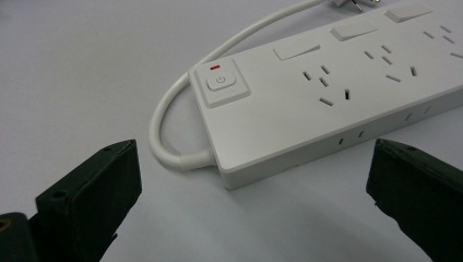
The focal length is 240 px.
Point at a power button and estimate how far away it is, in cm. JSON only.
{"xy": [222, 80], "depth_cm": 15.2}
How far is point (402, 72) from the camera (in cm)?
14.1
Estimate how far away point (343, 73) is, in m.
0.146
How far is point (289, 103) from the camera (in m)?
0.139
